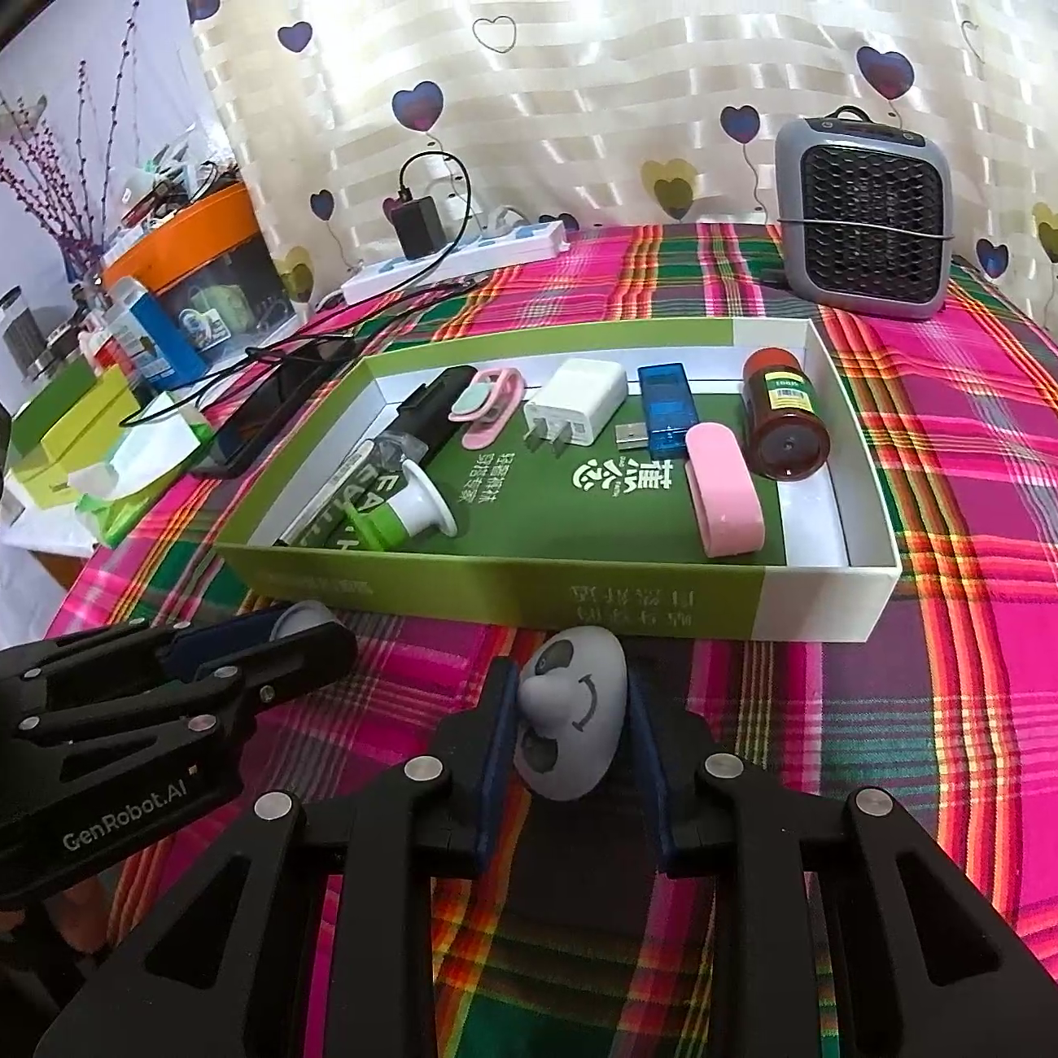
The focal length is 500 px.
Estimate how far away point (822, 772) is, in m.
0.109
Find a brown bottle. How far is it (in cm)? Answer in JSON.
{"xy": [789, 442], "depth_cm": 16.0}
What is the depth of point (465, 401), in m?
0.217
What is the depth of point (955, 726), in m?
0.103
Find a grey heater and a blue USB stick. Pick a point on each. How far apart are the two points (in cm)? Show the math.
Grey heater: at (865, 200), depth ≈ 20.1 cm
Blue USB stick: at (666, 395), depth ≈ 19.9 cm
Offset across the image ≈ 19.3 cm
Depth offset = 20.1 - 19.9 = 0.2 cm
Total distance = √(offset across the image² + depth offset²) = √(19.3² + 0.2²) = 19.3 cm
